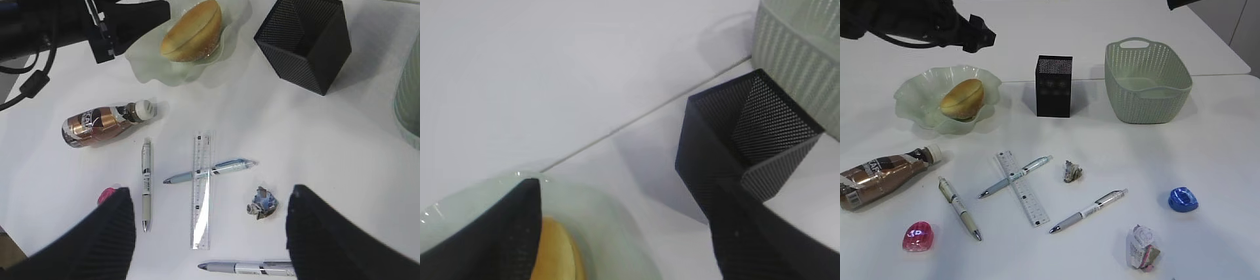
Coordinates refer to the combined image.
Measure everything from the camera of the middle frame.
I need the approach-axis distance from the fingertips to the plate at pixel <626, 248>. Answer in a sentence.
The fingertips would come level with the plate at pixel <626, 248> after a forward move of 4.3in.

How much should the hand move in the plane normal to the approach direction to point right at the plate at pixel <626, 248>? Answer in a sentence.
To aim the arm at the plate at pixel <626, 248>, jog it 0.1in to the right and 4.8in down.

